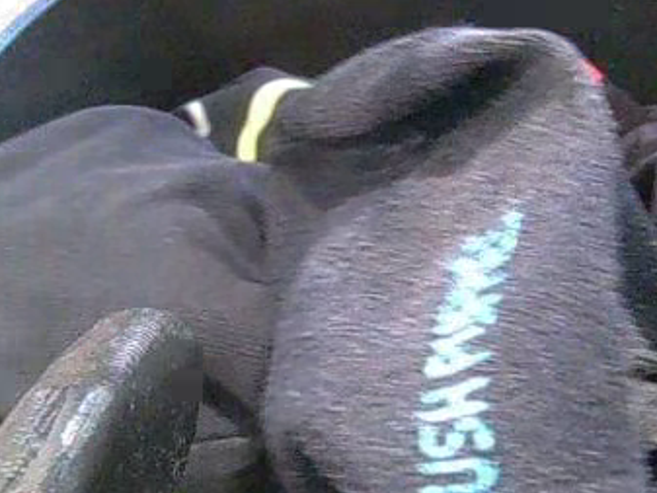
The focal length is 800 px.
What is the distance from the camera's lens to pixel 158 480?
0.283 ft

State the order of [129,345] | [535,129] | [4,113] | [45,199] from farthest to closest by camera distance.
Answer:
1. [4,113]
2. [45,199]
3. [535,129]
4. [129,345]

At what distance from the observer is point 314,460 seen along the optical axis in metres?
0.092

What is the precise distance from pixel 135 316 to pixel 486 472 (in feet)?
0.144

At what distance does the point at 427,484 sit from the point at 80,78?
0.711ft

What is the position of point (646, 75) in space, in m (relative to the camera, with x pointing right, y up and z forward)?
(0.131, 0.071, 0.321)

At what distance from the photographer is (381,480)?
0.289ft

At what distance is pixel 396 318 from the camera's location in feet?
0.350

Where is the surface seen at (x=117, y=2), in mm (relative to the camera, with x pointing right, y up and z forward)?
(-68, 79, 269)

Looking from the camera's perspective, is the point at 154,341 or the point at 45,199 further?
the point at 45,199

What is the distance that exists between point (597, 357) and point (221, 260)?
77mm

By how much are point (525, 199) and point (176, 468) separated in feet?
0.190

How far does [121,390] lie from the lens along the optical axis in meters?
0.080

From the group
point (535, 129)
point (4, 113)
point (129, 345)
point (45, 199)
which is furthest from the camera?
point (4, 113)

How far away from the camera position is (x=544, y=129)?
0.385 feet

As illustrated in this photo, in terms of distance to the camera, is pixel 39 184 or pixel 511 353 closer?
pixel 511 353

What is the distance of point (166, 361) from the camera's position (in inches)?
3.59

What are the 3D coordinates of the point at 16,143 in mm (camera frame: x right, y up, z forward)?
(-72, 24, 192)

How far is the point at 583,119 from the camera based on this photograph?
114 millimetres

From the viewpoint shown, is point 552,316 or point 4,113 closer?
point 552,316

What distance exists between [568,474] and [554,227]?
0.037 m

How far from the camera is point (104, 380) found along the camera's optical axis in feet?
0.262
